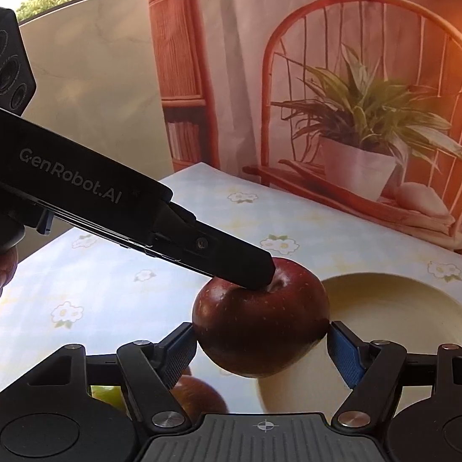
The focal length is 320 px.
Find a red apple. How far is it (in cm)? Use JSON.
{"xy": [254, 334], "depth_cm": 11.6}
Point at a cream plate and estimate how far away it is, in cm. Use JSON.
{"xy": [404, 311], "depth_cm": 27.1}
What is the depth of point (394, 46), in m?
0.337
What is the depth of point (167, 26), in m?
0.550
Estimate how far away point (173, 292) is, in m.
0.323
